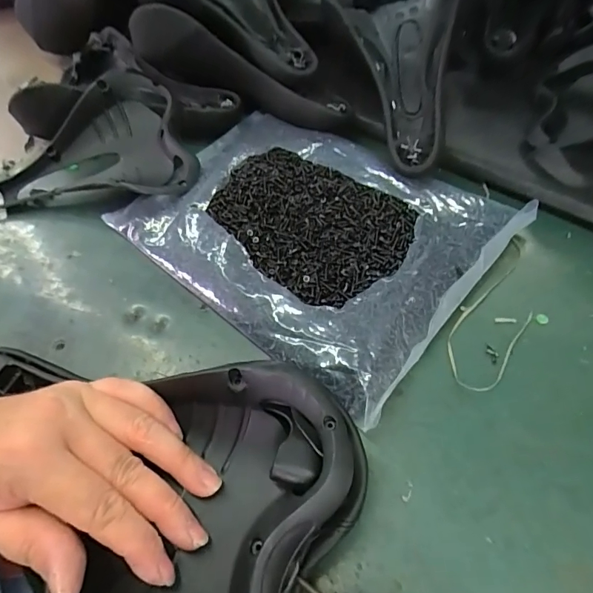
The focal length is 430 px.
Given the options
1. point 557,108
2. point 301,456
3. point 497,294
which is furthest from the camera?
point 557,108

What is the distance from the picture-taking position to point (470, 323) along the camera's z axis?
0.310m

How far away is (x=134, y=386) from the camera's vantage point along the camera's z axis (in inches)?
8.94

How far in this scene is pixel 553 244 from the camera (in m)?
0.347

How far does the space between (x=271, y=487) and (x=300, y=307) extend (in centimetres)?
13.1

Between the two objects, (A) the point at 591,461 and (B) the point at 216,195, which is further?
(B) the point at 216,195

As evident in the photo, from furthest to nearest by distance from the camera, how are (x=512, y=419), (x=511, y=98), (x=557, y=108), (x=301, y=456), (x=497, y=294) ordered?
(x=511, y=98) > (x=557, y=108) > (x=497, y=294) > (x=512, y=419) > (x=301, y=456)

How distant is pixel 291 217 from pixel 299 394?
0.657ft

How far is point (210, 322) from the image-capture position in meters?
0.335

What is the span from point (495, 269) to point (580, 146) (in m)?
0.139

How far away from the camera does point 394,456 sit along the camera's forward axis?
26.4 centimetres

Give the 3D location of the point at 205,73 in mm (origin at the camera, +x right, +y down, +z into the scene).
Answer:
(-98, -241, 462)

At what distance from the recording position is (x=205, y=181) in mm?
407

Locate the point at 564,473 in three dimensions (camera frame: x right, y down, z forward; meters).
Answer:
(0.155, 0.103, 0.248)

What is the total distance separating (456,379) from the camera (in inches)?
11.31

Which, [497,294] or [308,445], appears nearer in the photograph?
[308,445]

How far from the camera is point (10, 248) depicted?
0.402m

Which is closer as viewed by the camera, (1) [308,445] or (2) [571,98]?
(1) [308,445]

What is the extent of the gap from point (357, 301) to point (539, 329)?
0.424 ft

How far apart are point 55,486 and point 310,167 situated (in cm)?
31.7

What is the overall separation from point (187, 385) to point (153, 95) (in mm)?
354

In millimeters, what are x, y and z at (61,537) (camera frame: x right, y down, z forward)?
(-98, 101, 178)

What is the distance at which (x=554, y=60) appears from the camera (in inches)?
17.03
